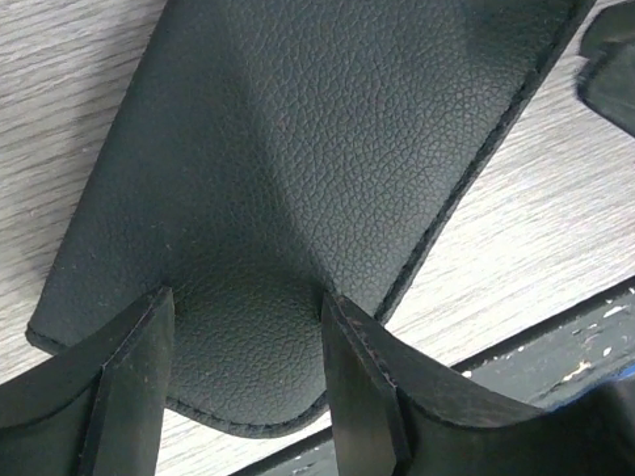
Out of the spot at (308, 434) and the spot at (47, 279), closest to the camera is the spot at (47, 279).
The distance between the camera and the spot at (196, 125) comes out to 0.139m.
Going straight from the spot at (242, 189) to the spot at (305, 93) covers 0.029m.
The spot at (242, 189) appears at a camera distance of 0.145m.
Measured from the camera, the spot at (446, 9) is 0.140m away.
